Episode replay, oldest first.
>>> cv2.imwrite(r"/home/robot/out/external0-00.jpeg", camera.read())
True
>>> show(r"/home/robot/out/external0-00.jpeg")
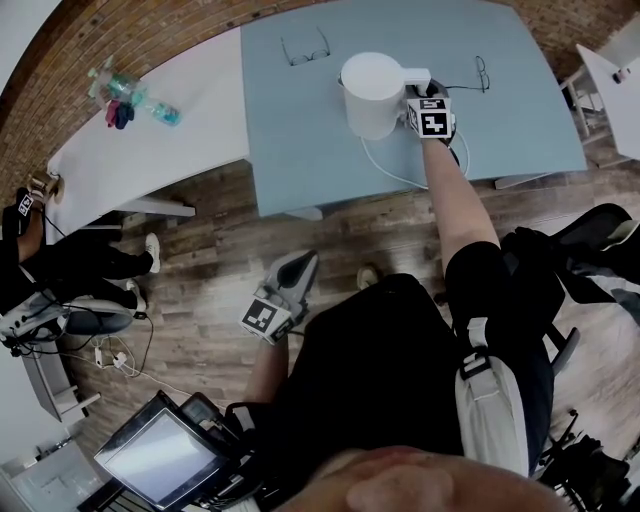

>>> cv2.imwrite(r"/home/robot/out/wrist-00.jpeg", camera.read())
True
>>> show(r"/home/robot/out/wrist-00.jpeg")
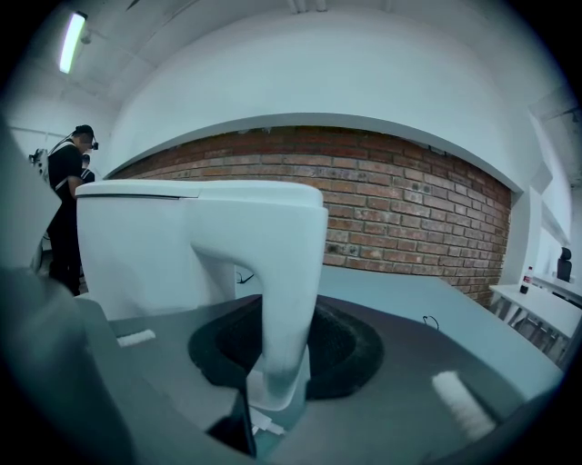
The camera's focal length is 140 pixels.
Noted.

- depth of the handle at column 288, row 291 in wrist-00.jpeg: 0.068 m
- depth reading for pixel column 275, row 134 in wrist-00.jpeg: 0.644 m
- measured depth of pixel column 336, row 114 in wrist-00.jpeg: 0.457 m
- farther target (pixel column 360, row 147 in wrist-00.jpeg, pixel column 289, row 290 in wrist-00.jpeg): Pixel column 360, row 147 in wrist-00.jpeg
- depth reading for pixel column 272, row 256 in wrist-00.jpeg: 0.066 m
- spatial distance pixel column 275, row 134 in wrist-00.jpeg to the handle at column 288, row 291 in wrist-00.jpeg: 0.781 m
